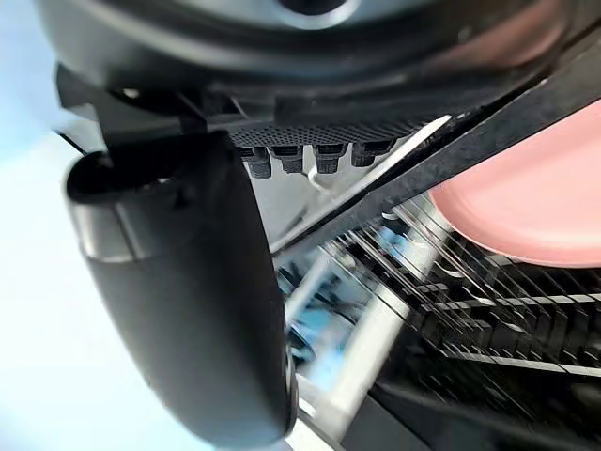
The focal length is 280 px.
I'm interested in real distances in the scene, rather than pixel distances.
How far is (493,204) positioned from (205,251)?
0.890 ft

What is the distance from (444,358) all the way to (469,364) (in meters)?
0.045

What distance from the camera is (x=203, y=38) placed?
0.131ft

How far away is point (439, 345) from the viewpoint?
491mm

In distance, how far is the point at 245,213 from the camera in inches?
2.21

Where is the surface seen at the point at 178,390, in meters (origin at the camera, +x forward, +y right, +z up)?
(0.062, -0.027, -0.035)

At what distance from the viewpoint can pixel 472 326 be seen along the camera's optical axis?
1.499 feet

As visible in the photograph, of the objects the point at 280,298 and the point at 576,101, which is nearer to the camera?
the point at 280,298

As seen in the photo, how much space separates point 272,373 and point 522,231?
27.4cm

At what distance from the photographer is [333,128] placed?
0.065 meters

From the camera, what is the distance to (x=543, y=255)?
251 mm

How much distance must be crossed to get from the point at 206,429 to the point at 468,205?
0.859 feet

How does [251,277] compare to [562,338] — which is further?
[562,338]

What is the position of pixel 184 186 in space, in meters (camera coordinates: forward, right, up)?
(0.045, -0.019, 0.007)

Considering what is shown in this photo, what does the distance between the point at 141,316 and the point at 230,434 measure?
1.65 inches

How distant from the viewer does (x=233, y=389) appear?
0.064 metres

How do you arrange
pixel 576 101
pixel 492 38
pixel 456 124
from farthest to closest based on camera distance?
pixel 456 124 > pixel 576 101 > pixel 492 38

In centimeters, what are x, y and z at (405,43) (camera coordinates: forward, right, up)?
(4.2, 1.5, 2.8)

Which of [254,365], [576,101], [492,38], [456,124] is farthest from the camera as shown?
[456,124]

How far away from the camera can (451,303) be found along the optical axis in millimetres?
496

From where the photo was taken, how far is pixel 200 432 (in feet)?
0.226

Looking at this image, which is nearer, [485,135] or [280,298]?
[280,298]

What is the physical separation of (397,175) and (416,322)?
0.460 m
